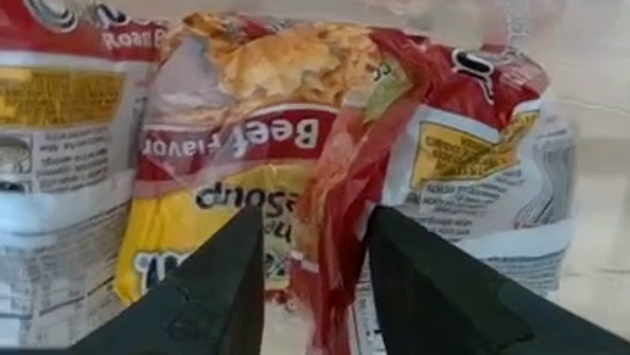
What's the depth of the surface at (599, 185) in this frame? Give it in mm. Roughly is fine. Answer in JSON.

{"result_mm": 216}

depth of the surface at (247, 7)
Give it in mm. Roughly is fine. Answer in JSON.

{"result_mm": 233}

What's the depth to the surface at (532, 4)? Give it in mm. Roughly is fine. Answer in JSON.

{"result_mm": 212}

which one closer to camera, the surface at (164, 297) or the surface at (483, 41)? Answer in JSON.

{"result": "surface at (164, 297)"}

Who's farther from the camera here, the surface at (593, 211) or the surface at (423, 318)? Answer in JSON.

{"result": "surface at (593, 211)"}

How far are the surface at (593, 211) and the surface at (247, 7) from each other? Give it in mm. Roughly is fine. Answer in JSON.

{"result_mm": 155}

